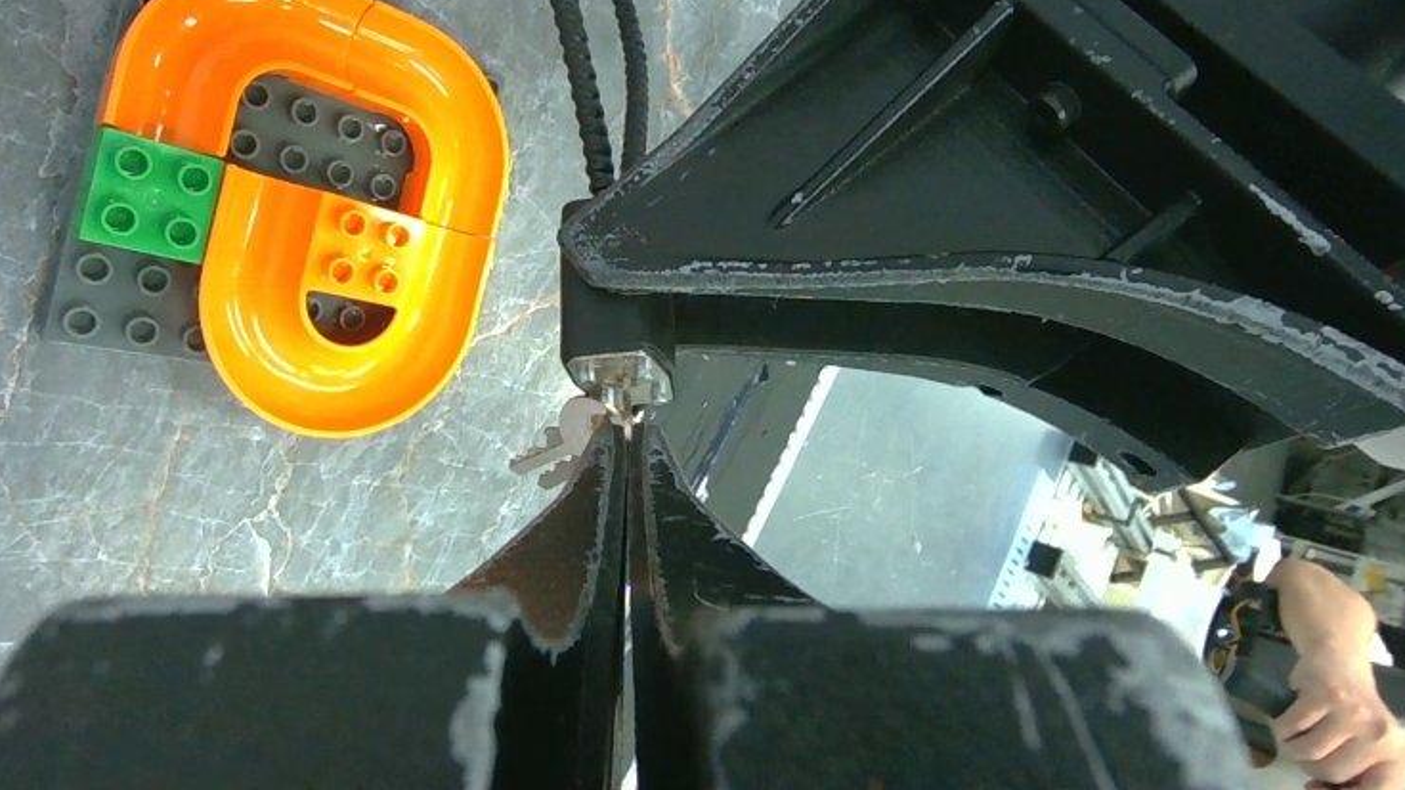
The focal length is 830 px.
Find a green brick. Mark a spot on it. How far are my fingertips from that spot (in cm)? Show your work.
Where the fingertips would meet: at (627, 437), depth: about 14.9 cm
Green brick: at (150, 192), depth: about 23.0 cm
Forward = object depth - fingertip depth = 23.0 - 14.9 = 8.1 cm
Right of the fingertips: about -13.5 cm
Down from the fingertips: about -5.8 cm
Total distance = sqrt(forward^2 + right^2 + down^2) = sqrt(8.1^2 + (-13.5)^2 + (-5.8)^2) = 16.8 cm
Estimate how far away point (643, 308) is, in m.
0.143
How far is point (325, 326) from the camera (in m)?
0.281
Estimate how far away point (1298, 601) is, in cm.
87.2
